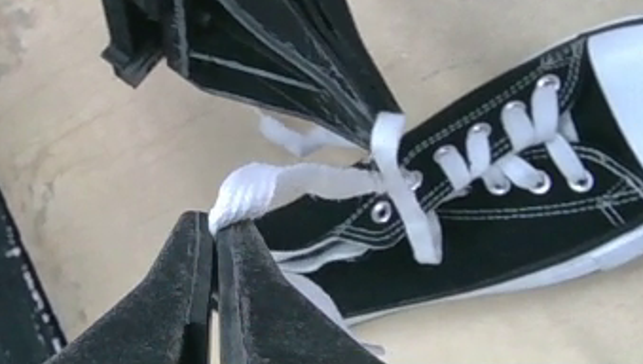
[INFO] pixel x=25, y=90 distance to camera (m): 0.544
[INFO] pixel x=310, y=344 camera distance (m): 0.087
[INFO] straight-line distance pixel x=253, y=270 to pixel x=230, y=12 (m): 0.151
[INFO] pixel x=423, y=152 depth beyond pixel x=230, y=12 (m): 0.118
